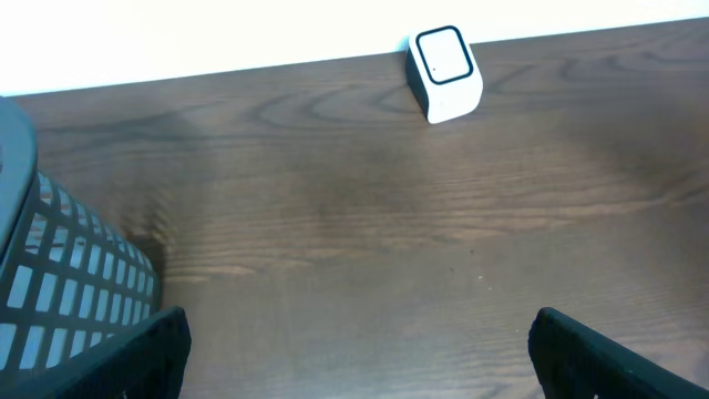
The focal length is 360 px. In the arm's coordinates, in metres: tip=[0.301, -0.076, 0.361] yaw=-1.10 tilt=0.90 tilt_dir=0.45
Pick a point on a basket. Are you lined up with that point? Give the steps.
Basket: pixel (80, 284)
Spot straight below the gripper: (347, 360)
Error right in the picture: about -0.218 m
Error up in the picture: about 0.050 m
Picture right, in the arm's axes = (cos(yaw), sin(yaw)) = (cos(-1.10), sin(-1.10)) = (0.454, -0.891)
Picture up, in the arm's axes = (-sin(yaw), cos(yaw)) = (0.891, 0.454)
Move = error right * picture right + error up * picture up = -0.218 * (0.454, -0.891) + 0.050 * (0.891, 0.454) = (-0.054, 0.217) m
New position = tip + move = (0.301, -0.076) + (-0.054, 0.217) = (0.247, 0.141) m
Length of the move = sqrt((-0.054)^2 + 0.217^2) = 0.224 m
Lined up (within 0.02 m)? 0.224 >= 0.02, so no
